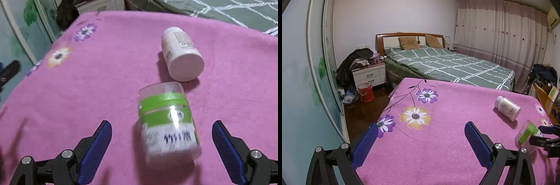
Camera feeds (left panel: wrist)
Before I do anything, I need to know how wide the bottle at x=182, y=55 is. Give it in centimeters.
Roughly 4.5 cm.
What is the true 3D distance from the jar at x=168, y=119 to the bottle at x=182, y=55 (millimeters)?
I get 91 mm.
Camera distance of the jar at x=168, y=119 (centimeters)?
12.5 cm, roughly.
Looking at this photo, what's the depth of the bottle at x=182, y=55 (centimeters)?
The bottle at x=182, y=55 sits about 18.6 cm away.
